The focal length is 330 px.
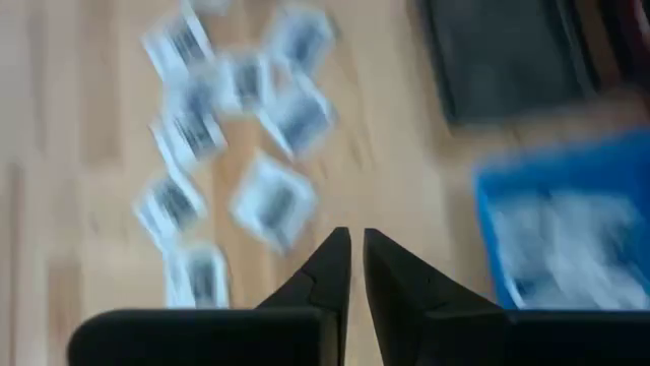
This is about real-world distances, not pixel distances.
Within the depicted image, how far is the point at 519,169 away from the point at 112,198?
1.044 ft

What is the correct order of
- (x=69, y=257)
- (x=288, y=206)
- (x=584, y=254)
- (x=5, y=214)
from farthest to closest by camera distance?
(x=5, y=214) → (x=69, y=257) → (x=288, y=206) → (x=584, y=254)

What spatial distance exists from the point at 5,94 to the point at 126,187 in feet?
0.62

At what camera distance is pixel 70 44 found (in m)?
0.32

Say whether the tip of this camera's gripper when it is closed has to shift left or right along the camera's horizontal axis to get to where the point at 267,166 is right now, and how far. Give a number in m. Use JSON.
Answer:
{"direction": "left", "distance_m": 0.057}

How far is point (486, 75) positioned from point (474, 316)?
0.22 metres

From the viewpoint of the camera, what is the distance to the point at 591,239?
7.41 inches

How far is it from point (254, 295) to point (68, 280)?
183 mm

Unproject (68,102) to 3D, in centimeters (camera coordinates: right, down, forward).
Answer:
(-25.1, -8.0, 31.7)

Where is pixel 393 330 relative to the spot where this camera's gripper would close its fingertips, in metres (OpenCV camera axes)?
(0.004, 0.015, -0.034)

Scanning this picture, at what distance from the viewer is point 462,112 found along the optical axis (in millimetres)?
224

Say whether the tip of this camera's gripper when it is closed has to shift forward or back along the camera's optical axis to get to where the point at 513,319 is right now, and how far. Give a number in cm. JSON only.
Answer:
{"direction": "back", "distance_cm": 7.4}

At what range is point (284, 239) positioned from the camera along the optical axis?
247 millimetres

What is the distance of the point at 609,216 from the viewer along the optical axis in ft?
0.62

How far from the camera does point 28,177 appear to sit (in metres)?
0.32

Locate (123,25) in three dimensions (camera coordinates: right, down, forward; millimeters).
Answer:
(-194, -150, 310)

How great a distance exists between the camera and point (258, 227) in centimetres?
25.3

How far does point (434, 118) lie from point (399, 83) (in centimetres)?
3.6

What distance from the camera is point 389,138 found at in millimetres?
237

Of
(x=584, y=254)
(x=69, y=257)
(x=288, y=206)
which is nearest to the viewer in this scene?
(x=584, y=254)

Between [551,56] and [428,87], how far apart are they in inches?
3.13

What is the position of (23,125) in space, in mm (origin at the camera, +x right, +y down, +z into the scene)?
(-305, -59, 328)

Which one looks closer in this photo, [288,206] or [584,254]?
[584,254]

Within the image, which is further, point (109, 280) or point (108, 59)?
point (108, 59)

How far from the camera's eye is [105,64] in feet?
1.02

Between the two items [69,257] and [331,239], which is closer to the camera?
[331,239]

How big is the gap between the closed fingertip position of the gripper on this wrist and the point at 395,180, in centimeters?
13.1
